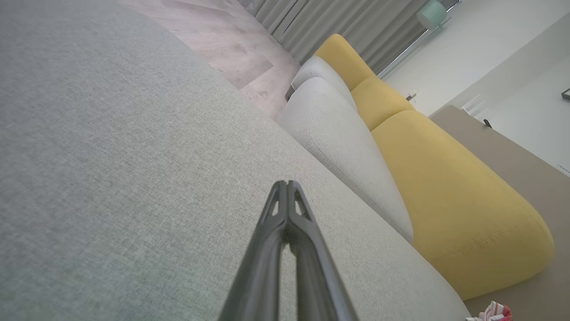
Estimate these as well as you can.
Which sits closer to the camera, the spot at pixel (420, 227) or the spot at pixel (295, 12), in this frame? Answer: spot at pixel (420, 227)
The spot at pixel (276, 144) — depth? Answer in feet. Digits only. Answer: 1.0
Less than 1.8 ft between the lens and the spot at pixel (424, 164)? (yes/no) Answer: no
Is the camera closer to the spot at pixel (416, 25) than to the spot at pixel (475, 141)? (yes/no) Answer: no
For this image, determine the depth of the spot at pixel (303, 38). Answer in feet. Digits only. Answer: 10.4
Now find how far the spot at pixel (424, 164) is from the spot at pixel (303, 38). Answer in feet. Digits only. Answer: 9.5
